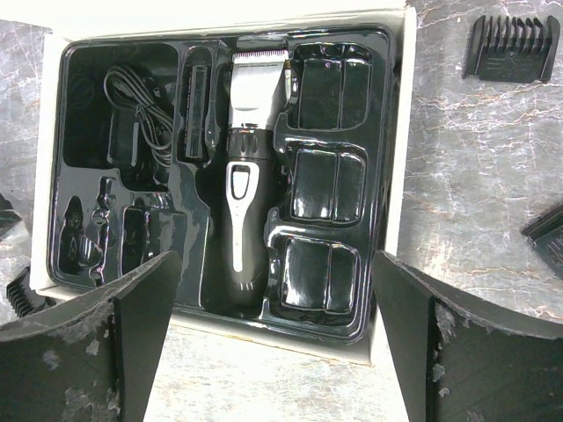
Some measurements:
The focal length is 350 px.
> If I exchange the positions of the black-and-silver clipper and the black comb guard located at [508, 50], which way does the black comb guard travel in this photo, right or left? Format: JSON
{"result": "left"}
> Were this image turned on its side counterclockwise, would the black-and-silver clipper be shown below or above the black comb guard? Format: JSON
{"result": "below"}
